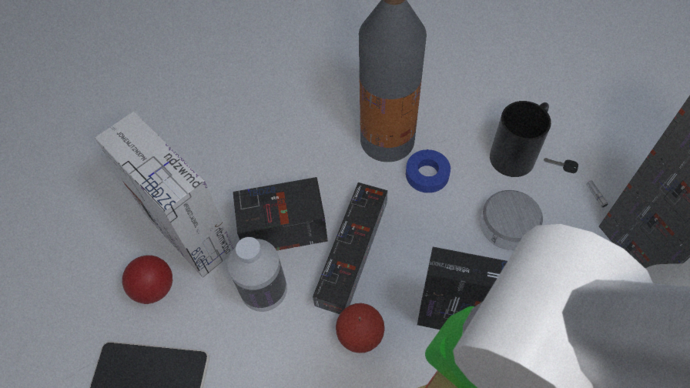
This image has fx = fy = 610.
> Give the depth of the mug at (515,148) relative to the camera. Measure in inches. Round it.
The depth is 35 inches.
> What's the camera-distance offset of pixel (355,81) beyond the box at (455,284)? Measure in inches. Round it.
That's about 15 inches.
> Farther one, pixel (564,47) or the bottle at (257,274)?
Pixel (564,47) lies farther out.
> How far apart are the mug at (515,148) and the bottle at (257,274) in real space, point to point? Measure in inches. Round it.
It's about 16 inches.
